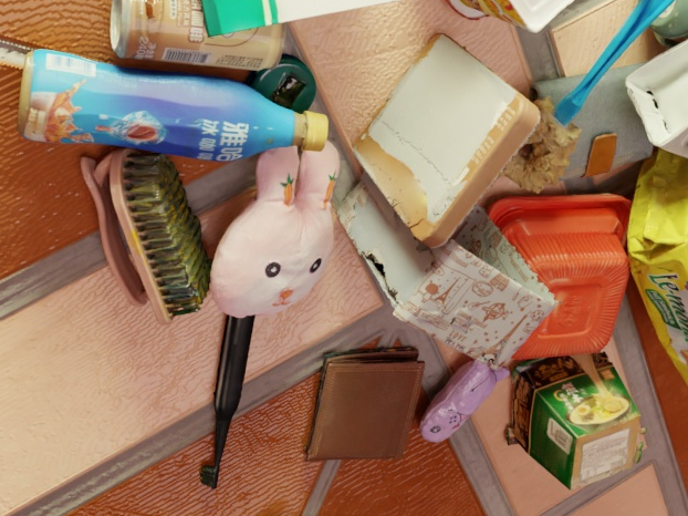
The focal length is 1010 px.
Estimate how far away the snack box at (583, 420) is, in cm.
107.1
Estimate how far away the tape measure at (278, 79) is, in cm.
81.0
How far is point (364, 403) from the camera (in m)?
0.977
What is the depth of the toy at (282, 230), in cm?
84.2
